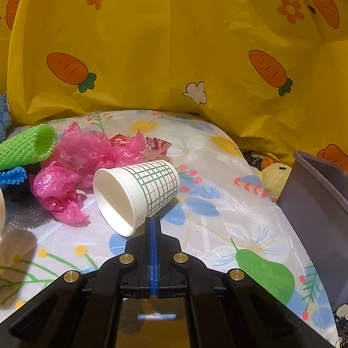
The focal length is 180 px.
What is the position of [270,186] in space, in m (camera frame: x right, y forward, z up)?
(0.221, 0.366, -0.027)

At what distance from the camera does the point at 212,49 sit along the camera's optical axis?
1.164 ft

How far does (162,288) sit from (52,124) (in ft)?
1.56

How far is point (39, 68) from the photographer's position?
0.31m

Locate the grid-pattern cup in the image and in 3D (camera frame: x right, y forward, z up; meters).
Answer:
(138, 193), at (-0.030, 0.147, -0.016)

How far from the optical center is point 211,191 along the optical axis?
9.68 inches

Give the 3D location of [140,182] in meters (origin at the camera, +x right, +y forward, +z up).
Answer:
(-0.029, 0.153, -0.008)

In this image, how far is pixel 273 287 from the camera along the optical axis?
0.443ft

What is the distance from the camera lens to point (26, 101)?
1.012ft

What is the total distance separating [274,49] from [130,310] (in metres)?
0.61

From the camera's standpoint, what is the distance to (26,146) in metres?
0.14

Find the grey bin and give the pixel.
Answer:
[336,219]

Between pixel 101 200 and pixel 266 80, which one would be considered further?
pixel 266 80

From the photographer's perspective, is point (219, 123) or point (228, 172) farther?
point (219, 123)

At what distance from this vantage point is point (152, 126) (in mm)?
381

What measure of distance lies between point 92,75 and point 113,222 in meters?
0.42

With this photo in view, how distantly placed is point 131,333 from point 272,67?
1.978 ft

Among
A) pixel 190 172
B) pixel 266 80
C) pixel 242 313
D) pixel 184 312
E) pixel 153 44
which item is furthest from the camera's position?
pixel 266 80

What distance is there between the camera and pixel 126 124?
0.39 metres
